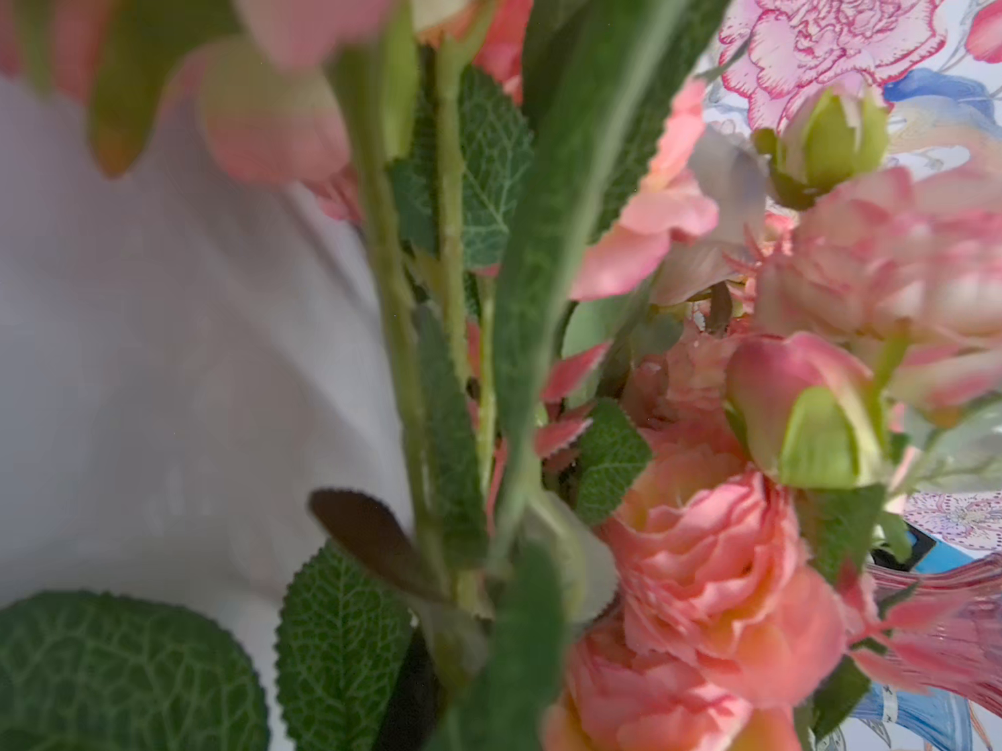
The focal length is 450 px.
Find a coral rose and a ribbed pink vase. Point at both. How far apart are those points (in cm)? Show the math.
Coral rose: at (962, 261), depth ~ 8.2 cm
Ribbed pink vase: at (994, 655), depth ~ 25.2 cm
Difference in the image plane ~ 26.3 cm
Depth difference = 25.2 - 8.2 = 17.0 cm
Straight-line distance = sqrt(difference in the image plane**2 + depth difference**2) = sqrt(26.3**2 + 17.0**2) = 31.3 cm
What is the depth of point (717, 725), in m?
0.096
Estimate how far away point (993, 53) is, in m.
0.305
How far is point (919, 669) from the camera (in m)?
0.275
